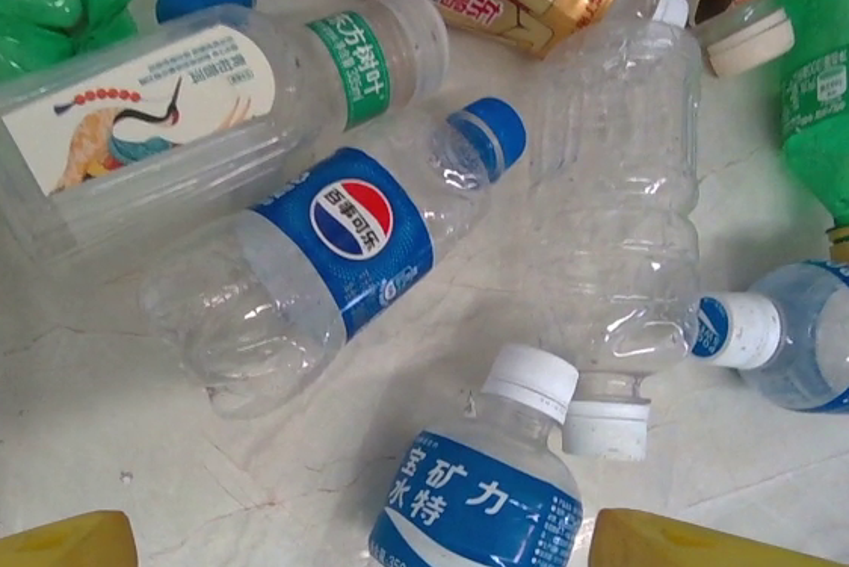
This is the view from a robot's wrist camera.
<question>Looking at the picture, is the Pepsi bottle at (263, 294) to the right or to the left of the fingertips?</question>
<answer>left</answer>
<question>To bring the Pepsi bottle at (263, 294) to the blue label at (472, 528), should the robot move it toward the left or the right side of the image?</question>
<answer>right</answer>
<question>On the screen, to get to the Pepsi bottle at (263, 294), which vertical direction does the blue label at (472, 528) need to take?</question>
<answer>up</answer>
